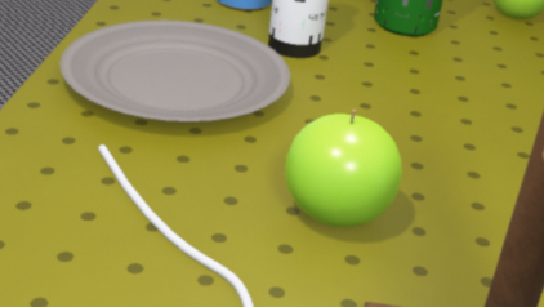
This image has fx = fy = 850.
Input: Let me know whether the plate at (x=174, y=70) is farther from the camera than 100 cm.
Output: No
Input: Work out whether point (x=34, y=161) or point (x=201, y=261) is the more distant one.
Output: Point (x=34, y=161)
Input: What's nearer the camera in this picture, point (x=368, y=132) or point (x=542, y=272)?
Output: Point (x=542, y=272)
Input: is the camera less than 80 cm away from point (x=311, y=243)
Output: Yes
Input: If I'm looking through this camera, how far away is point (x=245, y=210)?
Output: Approximately 59.9 cm
